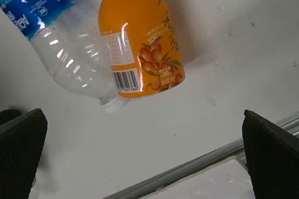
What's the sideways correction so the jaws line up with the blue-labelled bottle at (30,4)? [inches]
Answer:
left: 4.0
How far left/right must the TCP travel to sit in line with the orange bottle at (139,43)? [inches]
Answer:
left: 0.4
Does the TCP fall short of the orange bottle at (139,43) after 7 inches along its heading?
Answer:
No.
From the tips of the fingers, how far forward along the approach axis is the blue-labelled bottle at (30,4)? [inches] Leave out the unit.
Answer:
5.6
